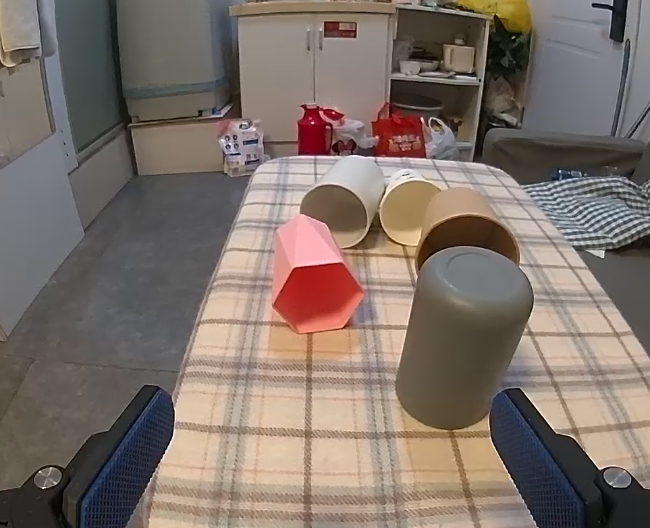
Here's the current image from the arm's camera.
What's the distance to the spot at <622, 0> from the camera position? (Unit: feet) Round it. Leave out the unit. 3
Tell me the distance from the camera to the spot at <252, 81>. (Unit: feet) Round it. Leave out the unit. 6
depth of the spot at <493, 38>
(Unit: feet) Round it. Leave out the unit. 6
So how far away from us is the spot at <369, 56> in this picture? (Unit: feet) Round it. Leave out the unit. 6
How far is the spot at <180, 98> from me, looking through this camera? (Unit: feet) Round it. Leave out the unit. 6
